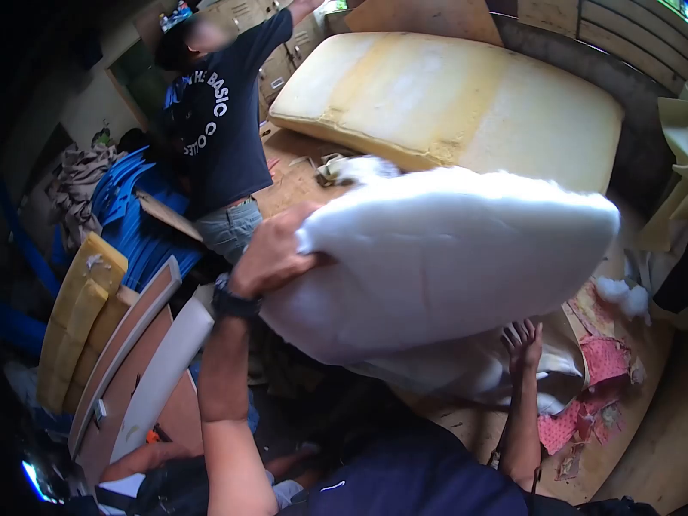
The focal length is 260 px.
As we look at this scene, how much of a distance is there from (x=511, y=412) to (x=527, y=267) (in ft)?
1.196

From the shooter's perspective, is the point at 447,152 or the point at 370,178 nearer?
the point at 370,178

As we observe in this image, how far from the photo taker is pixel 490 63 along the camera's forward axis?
0.665 m

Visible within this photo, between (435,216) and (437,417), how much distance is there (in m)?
0.563

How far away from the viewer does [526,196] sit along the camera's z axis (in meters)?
0.234

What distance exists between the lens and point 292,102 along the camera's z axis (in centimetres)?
122.6

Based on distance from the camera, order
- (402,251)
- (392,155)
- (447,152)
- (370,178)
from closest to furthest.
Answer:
(402,251) → (370,178) → (447,152) → (392,155)

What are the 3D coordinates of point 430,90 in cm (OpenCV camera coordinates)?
(30.1, -63.9, 81.1)

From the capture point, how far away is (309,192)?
3.563ft

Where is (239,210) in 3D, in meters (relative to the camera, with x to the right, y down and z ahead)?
(-0.364, -0.164, 0.852)

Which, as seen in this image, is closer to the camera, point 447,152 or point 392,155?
point 447,152

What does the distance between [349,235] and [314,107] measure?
107.2 cm

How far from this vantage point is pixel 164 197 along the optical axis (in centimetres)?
217.2

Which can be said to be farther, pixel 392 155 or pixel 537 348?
pixel 392 155

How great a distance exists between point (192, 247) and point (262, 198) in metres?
0.981

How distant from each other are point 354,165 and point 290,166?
966mm

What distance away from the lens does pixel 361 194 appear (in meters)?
0.314

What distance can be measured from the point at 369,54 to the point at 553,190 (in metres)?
1.267

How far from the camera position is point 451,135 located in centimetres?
75.0

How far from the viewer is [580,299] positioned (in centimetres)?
55.8

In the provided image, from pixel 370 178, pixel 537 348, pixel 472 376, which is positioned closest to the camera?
pixel 370 178

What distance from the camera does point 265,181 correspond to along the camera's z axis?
96.8cm

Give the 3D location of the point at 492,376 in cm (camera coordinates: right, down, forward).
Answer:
(35.5, 28.9, 52.0)
